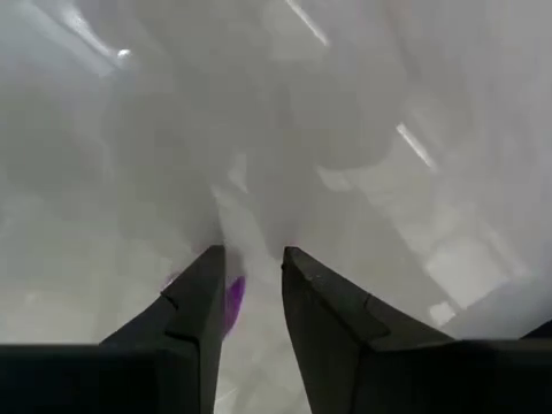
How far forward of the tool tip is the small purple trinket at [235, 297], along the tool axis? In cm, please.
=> Roughly 0.5 centimetres ahead of the tips.
